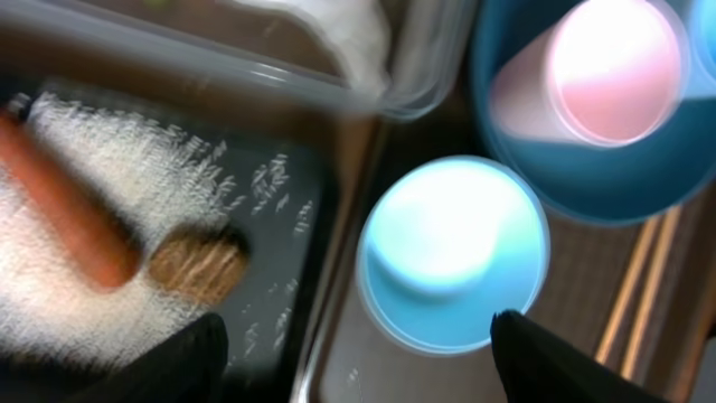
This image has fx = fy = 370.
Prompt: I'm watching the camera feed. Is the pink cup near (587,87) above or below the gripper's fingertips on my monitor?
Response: The pink cup near (587,87) appears above the gripper's fingertips in the image.

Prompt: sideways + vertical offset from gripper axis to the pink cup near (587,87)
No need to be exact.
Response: The gripper should go 12 cm to the right and 4 cm up.

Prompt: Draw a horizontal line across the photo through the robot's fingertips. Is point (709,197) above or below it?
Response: In the photo, point (709,197) is above the robot's fingertips.

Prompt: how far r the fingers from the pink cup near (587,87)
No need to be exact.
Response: About 19 cm from the pink cup near (587,87).

